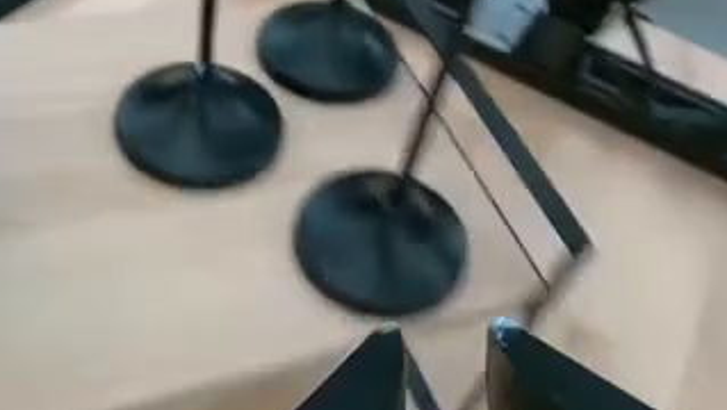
Q1. What's the camera-distance offset of the surface at 684,117 beyond the surface at 616,358? A rough figure will do.
A1. approx. 134 mm

Q2. Compute the depth of the surface at 297,19 in camera coordinates. A rough figure will do.
A2. approx. 352 mm

Q3. which of the surface at 320,288 and the surface at 577,119 does the camera see from farther away
A3. the surface at 577,119

Q4. Could you estimate how far the surface at 511,258 is from the camera? A rough figure will do.
A4. approx. 299 mm

Q5. please estimate depth for the surface at 64,228
A rough figure will do.
A5. approx. 267 mm

Q6. In the actual world, the surface at 577,119 is how far from the surface at 64,228? A rough figure will do.
A6. approx. 450 mm

